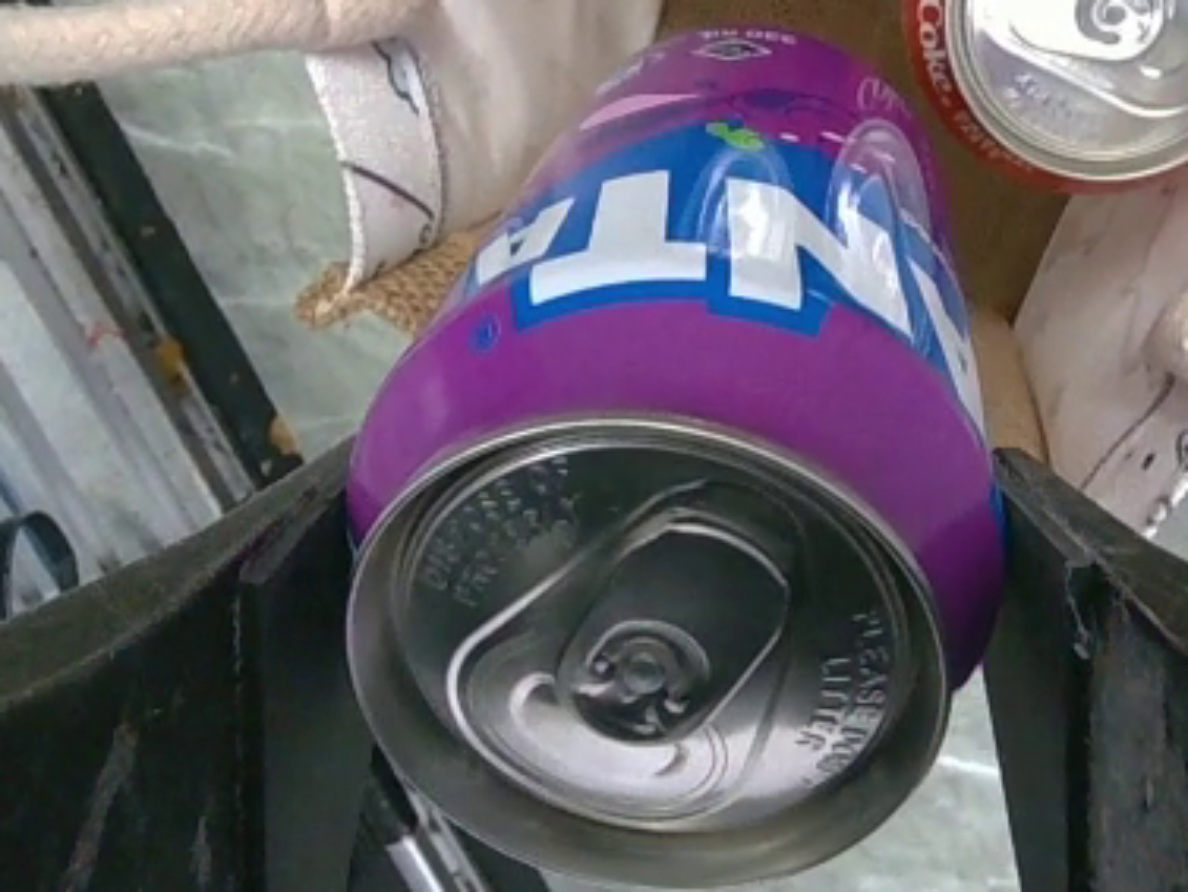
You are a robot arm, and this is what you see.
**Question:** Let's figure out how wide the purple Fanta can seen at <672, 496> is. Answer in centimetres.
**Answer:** About 5.8 cm

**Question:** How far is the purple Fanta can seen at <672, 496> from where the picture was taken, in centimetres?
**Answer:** About 10.2 cm

